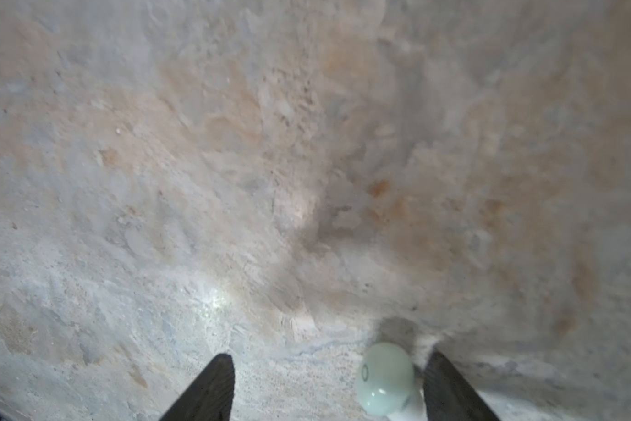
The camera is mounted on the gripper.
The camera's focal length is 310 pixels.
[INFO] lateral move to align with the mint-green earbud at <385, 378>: right 2 centimeters
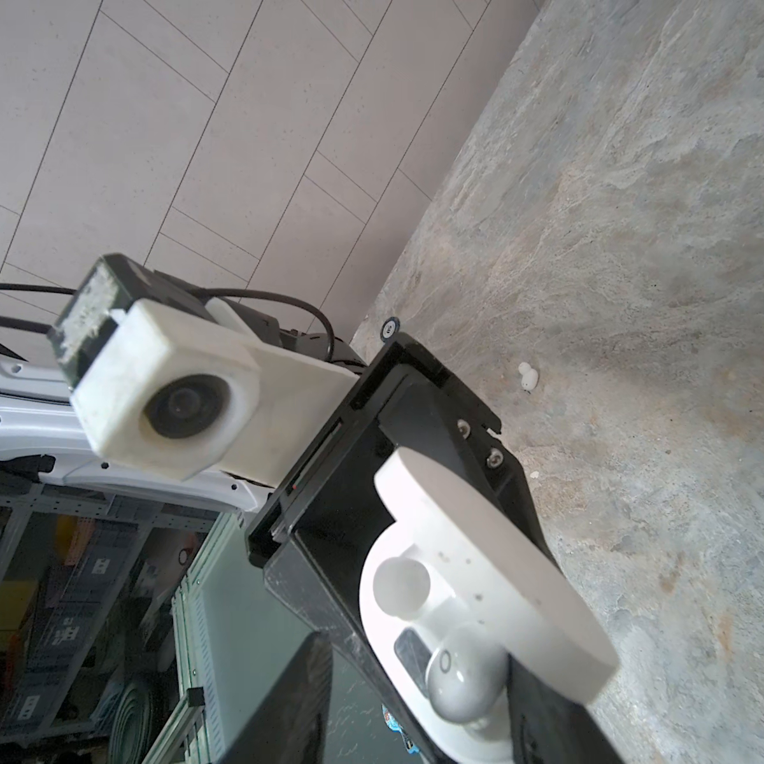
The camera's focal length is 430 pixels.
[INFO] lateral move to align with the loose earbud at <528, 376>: right 13 centimeters
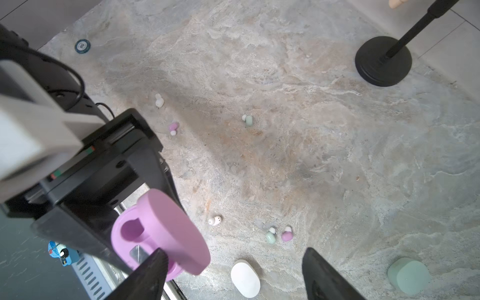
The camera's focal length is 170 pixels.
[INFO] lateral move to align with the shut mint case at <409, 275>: right 32 centimeters
